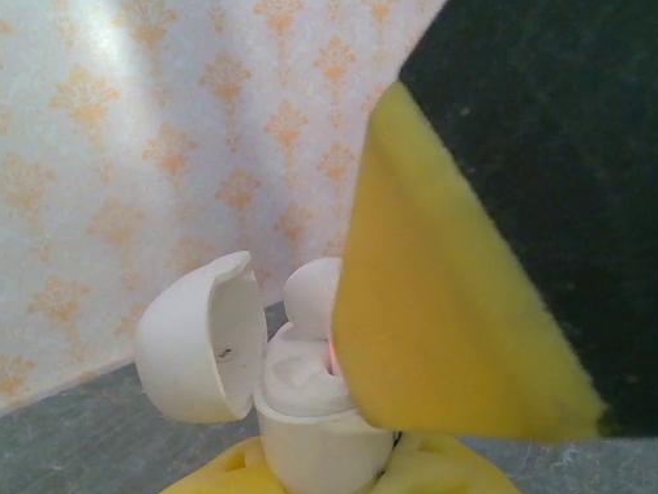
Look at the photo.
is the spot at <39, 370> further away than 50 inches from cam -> no
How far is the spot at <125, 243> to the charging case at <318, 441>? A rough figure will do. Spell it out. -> twenty inches
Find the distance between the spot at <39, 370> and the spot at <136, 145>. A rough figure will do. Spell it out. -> ten inches
